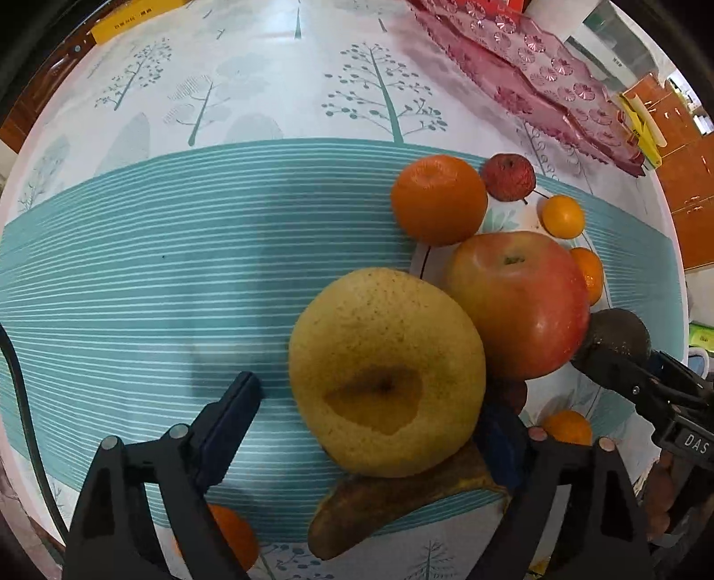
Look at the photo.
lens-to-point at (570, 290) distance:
77 mm
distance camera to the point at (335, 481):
116 mm
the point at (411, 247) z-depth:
136 mm
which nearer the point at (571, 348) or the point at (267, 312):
The point at (571, 348)
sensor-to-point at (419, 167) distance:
109 mm
